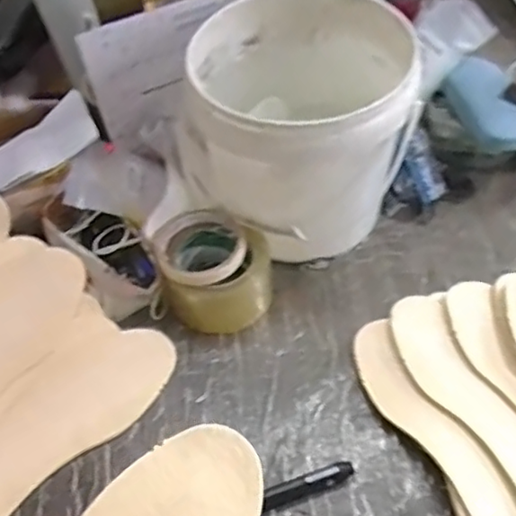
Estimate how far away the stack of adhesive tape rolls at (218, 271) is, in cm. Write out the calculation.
Edges: (210, 209), (210, 334)
Physical size ≈ 12.8 cm
Apparent size = 334 - 209 = 125 px
Focal length ≈ 640 px
Distance from the camera = focal length × physical size / apparent size = 640 × 12.8 / 125 = 65.5 cm
